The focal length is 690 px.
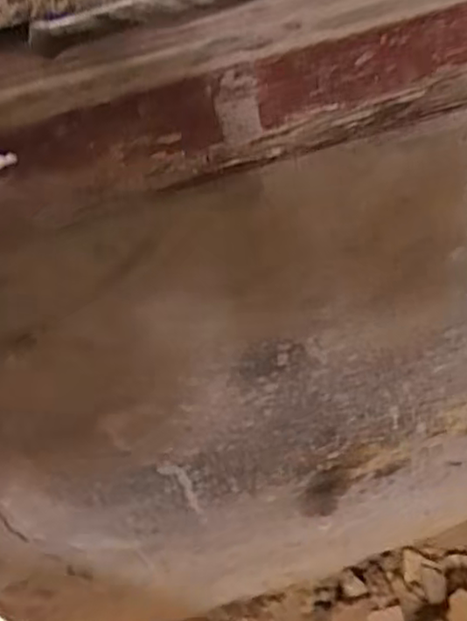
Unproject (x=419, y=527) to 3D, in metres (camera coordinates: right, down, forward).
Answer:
(0.160, 0.186, 0.589)

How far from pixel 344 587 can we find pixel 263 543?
0.139m

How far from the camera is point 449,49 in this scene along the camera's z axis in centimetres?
21.3

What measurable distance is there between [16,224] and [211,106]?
0.073 meters

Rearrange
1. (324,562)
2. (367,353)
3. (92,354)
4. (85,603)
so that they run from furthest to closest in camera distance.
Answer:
1. (324,562)
2. (85,603)
3. (367,353)
4. (92,354)

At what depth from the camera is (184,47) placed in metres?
0.199

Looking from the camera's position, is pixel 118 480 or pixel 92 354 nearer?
pixel 92 354

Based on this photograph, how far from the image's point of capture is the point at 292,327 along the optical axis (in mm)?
311

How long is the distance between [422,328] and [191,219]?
6.24 inches

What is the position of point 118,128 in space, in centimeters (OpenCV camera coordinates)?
(-3.4, -5.5, 20.8)

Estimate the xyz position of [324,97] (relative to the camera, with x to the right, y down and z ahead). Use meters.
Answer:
(0.030, -0.069, 0.216)

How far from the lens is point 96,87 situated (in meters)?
0.200

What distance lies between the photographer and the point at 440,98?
229mm

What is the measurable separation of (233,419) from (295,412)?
0.037 m

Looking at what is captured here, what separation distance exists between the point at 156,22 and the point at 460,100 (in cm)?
11.0

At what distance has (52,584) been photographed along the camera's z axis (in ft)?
1.500

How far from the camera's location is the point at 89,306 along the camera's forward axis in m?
0.263

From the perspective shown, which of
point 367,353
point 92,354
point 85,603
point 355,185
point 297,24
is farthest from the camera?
point 85,603

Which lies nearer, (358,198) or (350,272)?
(358,198)

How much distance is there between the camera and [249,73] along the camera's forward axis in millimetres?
205

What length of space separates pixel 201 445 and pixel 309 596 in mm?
298

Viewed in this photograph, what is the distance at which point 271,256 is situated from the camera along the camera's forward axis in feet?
0.868

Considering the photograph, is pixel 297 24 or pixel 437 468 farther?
pixel 437 468
